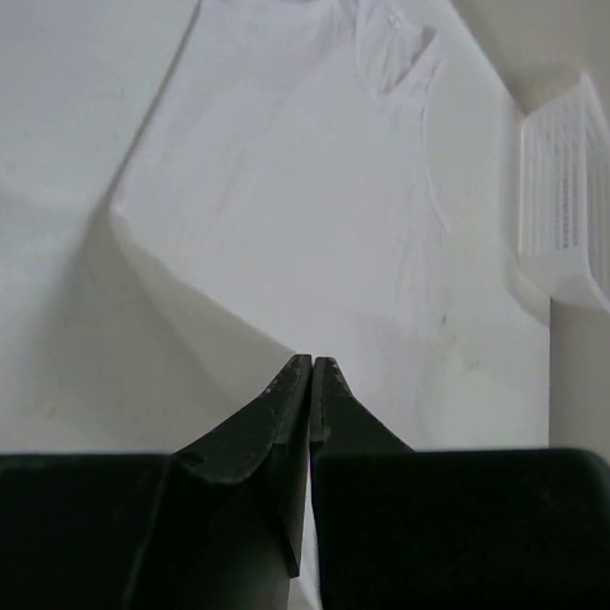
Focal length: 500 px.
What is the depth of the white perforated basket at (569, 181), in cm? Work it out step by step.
Actual size: about 32.5 cm
Edges: (565, 95), (572, 304)
Apparent size = sqrt((572 - 565)^2 + (304 - 95)^2) = 209 px
Depth = focal length * actual size / apparent size = 500 * 32.5 / 209 = 77.8 cm
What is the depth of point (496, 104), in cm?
73.1
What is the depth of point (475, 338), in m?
0.626
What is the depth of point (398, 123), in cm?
51.6
